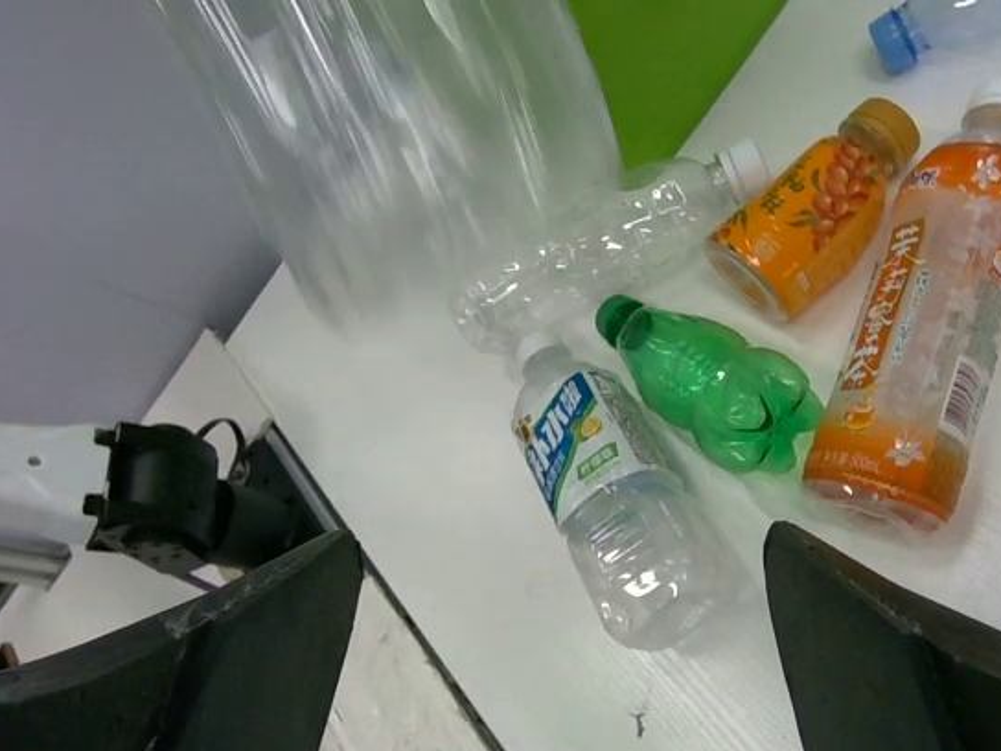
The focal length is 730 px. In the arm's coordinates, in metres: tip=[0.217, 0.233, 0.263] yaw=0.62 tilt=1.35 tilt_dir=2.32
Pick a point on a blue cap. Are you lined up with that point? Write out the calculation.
Blue cap: at (900, 35)
Spot straight below the gripper: (841, 675)
Offset right in the image ≈ 0.093 m
Offset up in the image ≈ 0.325 m
Image right, in the arm's axes = (cos(yaw), sin(yaw)) = (cos(0.62), sin(0.62)) = (0.814, 0.581)
Image up, in the arm's axes = (-sin(yaw), cos(yaw)) = (-0.581, 0.814)
Move = offset right * image right + offset up * image up = 0.093 * (0.814, 0.581) + 0.325 * (-0.581, 0.814) = (-0.113, 0.319) m
Goal = tip + move = (0.217, 0.233) + (-0.113, 0.319) = (0.104, 0.552) m
Length of the move = sqrt((-0.113)^2 + 0.319^2) = 0.338 m
Lined up (within 0.02 m)? 0.338 >= 0.02, so no
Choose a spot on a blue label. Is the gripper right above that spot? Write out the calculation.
Blue label: at (609, 483)
Spot straight below the gripper: (841, 675)
Offset right in the image ≈ -0.083 m
Offset up in the image ≈ 0.091 m
Image right, in the arm's axes = (cos(yaw), sin(yaw)) = (cos(0.62), sin(0.62)) = (0.814, 0.581)
Image up, in the arm's axes = (-sin(yaw), cos(yaw)) = (-0.581, 0.814)
Move = offset right * image right + offset up * image up = -0.083 * (0.814, 0.581) + 0.091 * (-0.581, 0.814) = (-0.120, 0.026) m
Goal = tip + move = (0.217, 0.233) + (-0.120, 0.026) = (0.097, 0.259) m
Length of the move = sqrt((-0.120)^2 + 0.026^2) = 0.123 m
Lined up (within 0.02 m)? 0.123 >= 0.02, so no
